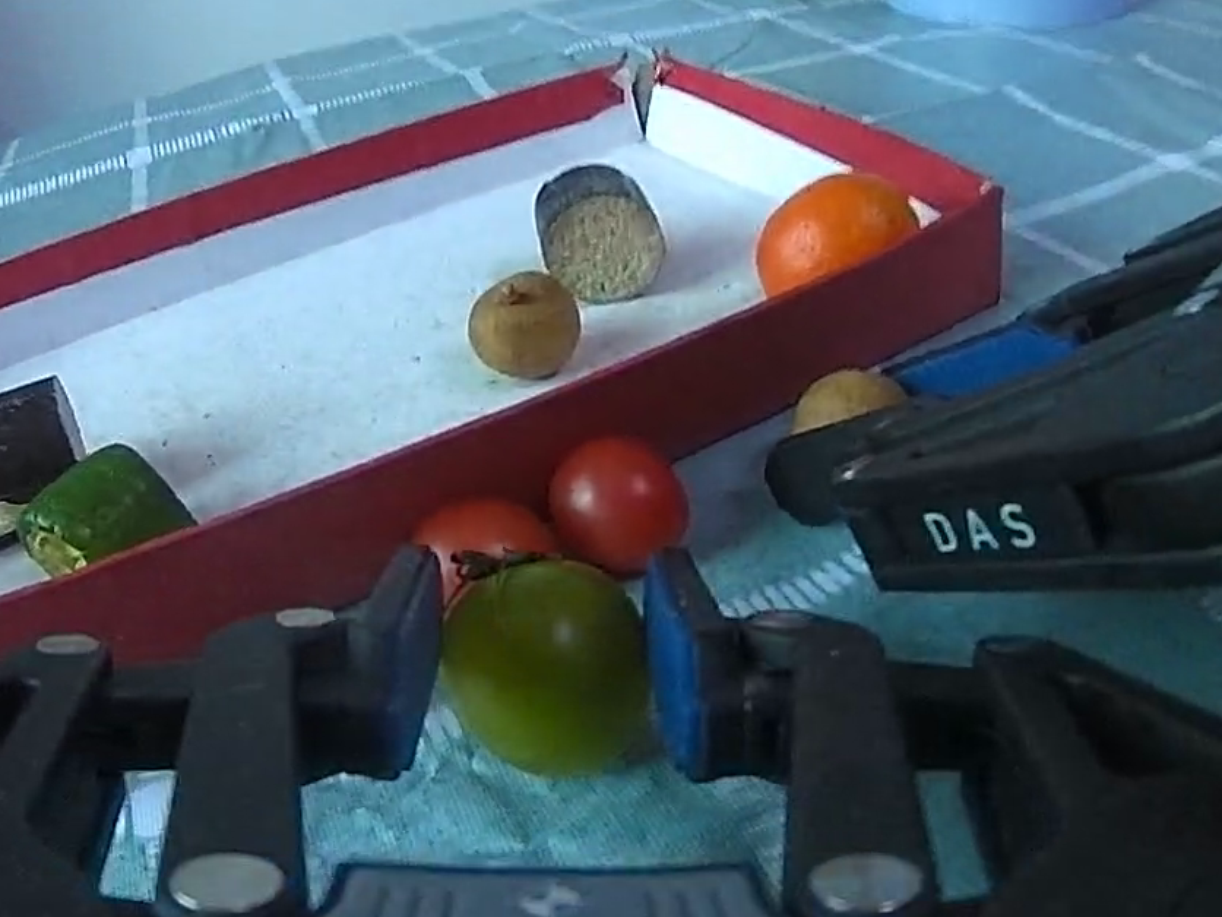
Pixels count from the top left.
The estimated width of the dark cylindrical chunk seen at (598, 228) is 3.4 centimeters.
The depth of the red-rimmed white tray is 32.8 centimeters.
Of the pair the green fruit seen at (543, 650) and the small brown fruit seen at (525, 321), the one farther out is the small brown fruit.
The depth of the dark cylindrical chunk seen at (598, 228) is 30.7 centimeters.
